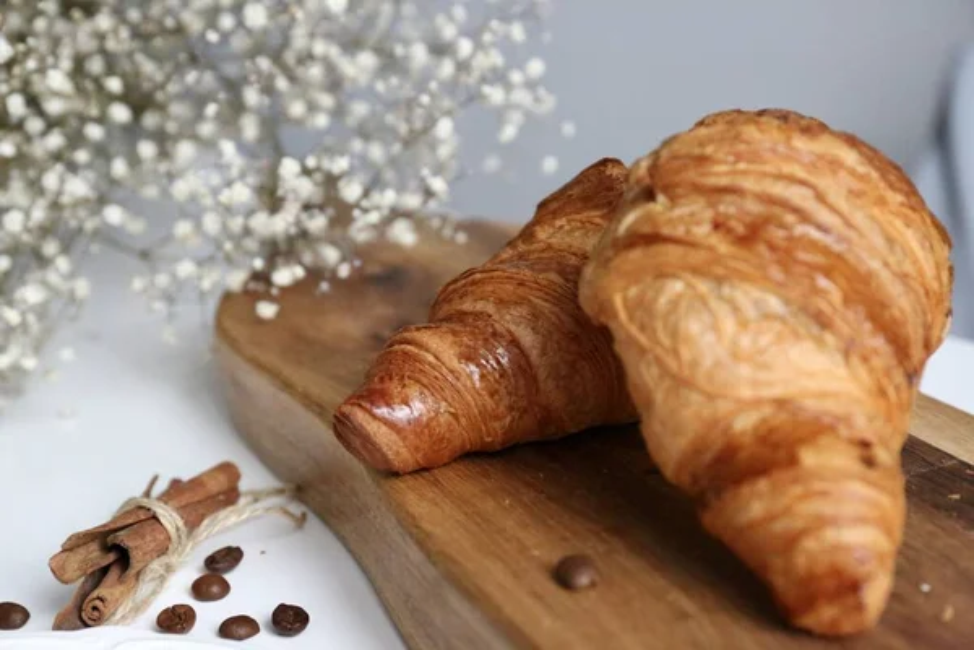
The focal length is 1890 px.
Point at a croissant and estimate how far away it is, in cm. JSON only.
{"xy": [780, 345], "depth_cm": 43.5}
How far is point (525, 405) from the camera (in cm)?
50.4
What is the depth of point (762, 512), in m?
0.427
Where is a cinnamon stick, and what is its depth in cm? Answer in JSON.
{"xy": [133, 541], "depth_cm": 50.9}
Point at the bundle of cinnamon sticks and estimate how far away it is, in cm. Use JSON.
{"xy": [132, 546], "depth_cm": 50.7}
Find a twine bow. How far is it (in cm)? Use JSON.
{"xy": [192, 540], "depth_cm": 52.2}
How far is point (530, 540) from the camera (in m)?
0.468
